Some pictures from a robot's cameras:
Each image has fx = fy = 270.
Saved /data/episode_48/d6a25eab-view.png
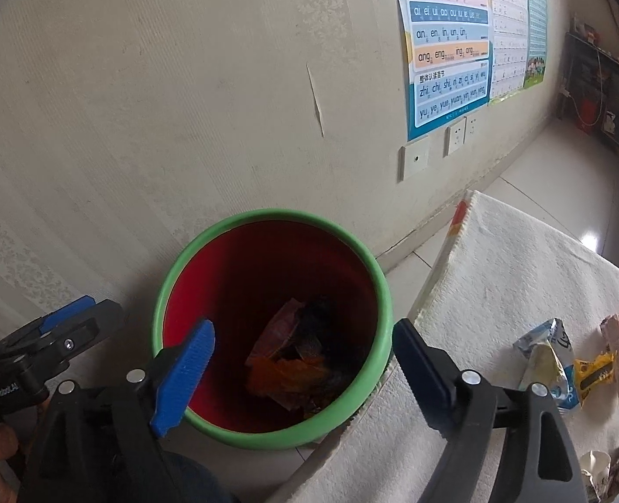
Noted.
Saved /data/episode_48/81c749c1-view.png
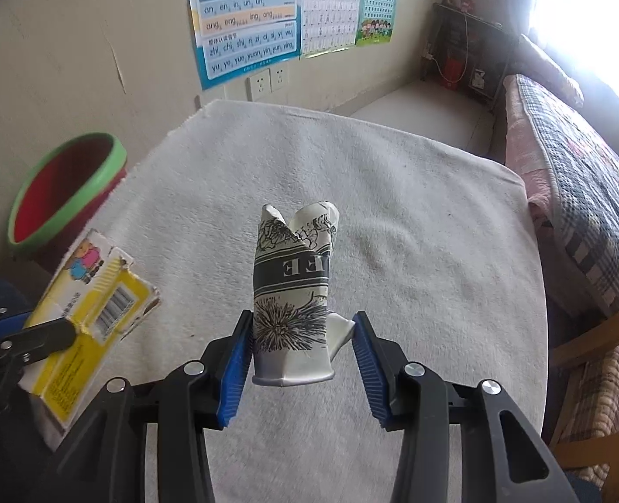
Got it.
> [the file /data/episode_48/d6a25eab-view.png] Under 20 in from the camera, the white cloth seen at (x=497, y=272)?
Yes.
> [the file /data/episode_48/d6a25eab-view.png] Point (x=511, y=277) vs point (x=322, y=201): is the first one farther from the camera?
No.
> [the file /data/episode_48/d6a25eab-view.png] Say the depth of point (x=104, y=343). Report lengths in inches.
14.3 in.
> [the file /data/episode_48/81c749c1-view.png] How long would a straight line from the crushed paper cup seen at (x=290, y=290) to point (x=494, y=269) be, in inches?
9.6 in.
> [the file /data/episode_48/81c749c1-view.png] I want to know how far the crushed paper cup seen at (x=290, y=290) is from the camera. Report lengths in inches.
3.9 in.
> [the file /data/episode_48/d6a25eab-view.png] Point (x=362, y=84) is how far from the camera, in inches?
13.7 in.
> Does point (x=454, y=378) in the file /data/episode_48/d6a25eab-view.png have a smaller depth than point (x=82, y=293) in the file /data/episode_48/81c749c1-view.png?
Yes.
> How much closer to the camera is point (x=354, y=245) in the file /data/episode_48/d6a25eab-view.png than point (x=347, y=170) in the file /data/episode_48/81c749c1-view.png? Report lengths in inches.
1.7 in.
